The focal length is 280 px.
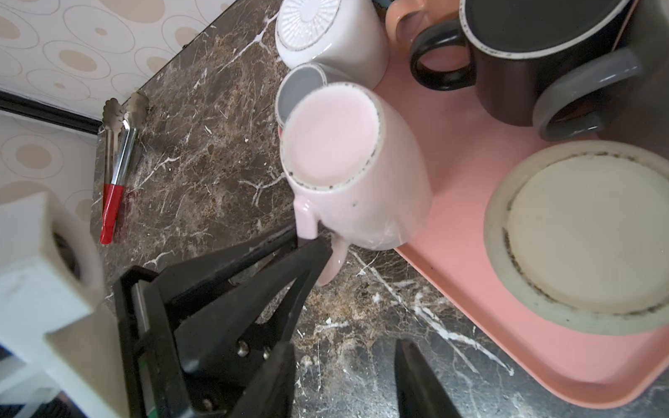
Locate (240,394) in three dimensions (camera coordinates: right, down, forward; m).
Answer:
(-0.047, 0.087, 0.147)

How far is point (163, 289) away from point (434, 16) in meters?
0.260

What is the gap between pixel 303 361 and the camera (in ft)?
1.026

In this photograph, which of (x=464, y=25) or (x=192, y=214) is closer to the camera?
(x=464, y=25)

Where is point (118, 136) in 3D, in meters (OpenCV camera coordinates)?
(-0.494, -0.158, 0.658)

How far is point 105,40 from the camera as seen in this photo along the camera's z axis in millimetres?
560

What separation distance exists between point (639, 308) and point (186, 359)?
18.4 cm

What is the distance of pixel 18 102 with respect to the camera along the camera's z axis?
669 mm

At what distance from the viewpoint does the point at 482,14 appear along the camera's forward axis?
0.150m

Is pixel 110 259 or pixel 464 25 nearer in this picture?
pixel 464 25

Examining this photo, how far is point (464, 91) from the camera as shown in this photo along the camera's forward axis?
0.793 feet

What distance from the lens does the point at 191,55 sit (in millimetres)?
527

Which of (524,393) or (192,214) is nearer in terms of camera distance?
(524,393)

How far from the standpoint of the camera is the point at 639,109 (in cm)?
13.4

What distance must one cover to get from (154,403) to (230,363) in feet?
0.099

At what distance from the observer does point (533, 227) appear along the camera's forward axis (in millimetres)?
128

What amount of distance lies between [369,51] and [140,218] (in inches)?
21.08
